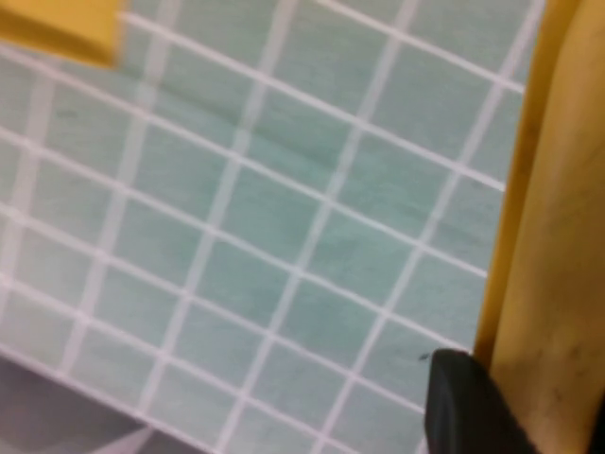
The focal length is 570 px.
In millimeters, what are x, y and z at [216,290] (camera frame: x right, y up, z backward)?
(-44, -27, -298)

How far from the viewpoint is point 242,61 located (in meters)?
0.260

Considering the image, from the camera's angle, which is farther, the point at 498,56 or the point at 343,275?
the point at 343,275

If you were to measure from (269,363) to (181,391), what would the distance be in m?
0.055

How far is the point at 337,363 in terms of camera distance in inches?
11.77

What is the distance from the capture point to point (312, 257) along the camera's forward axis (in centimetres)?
28.4

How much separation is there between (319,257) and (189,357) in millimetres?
93

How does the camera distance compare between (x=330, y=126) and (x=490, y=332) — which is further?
(x=330, y=126)

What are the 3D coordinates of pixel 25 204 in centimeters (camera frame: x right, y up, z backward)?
(-14.2, 1.8, -29.9)

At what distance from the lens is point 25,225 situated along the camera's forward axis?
30.4cm

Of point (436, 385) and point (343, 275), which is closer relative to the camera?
point (436, 385)

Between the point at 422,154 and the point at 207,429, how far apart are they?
0.191m

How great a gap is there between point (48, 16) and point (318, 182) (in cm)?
14.4

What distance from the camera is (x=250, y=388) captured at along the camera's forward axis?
0.311m

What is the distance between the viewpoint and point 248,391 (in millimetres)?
312

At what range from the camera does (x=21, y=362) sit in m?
0.332

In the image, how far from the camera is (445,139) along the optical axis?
0.258 meters
